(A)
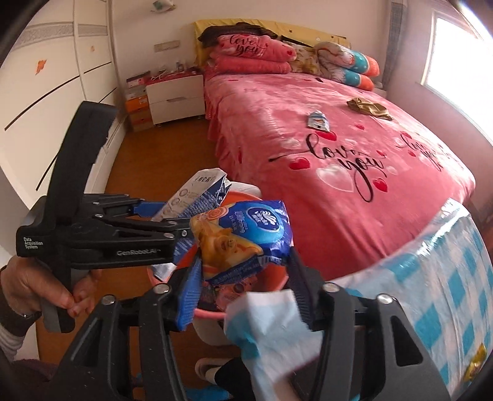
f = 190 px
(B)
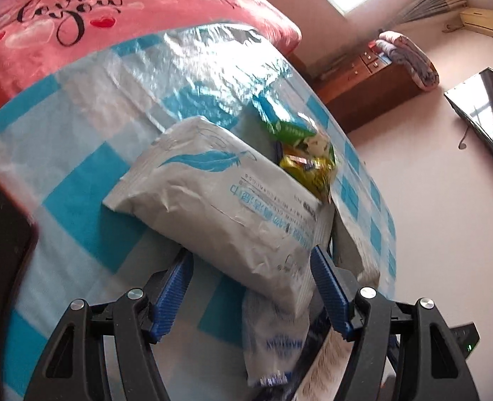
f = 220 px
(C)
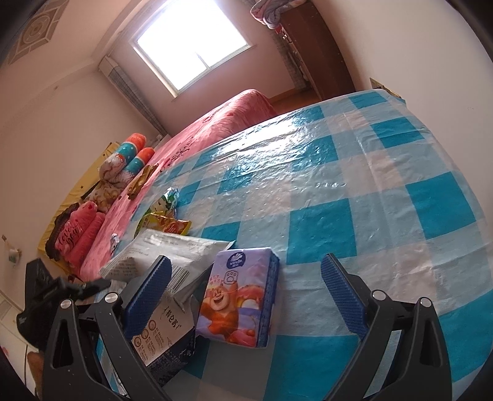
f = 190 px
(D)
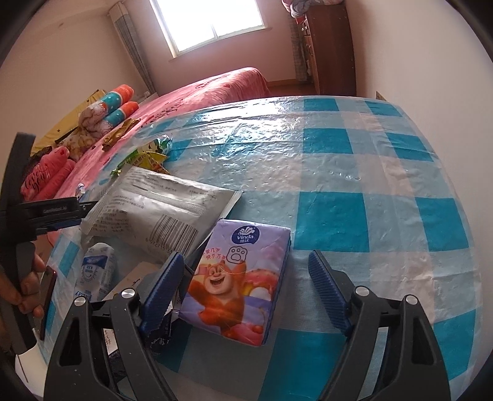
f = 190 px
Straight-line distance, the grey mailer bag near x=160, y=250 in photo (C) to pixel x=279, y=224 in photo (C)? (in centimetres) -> 12.0 centimetres
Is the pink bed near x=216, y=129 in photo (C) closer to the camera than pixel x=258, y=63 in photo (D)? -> yep
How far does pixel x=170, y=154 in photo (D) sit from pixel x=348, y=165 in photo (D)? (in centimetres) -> 25.1 centimetres
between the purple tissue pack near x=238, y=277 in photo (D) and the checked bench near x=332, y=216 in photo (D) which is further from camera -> the checked bench
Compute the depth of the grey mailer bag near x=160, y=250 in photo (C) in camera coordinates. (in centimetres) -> 17.2 centimetres
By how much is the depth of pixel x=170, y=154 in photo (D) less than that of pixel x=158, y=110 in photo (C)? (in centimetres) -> 237.0 centimetres
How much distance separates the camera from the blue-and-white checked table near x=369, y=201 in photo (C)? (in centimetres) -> 13.8 centimetres
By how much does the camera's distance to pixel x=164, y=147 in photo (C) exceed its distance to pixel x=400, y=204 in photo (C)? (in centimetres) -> 189.0 centimetres
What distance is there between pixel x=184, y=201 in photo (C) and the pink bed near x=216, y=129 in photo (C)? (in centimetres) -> 73.5 centimetres
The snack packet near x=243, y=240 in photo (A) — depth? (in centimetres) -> 10.5 centimetres
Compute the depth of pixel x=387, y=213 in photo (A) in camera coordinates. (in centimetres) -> 35.3 centimetres
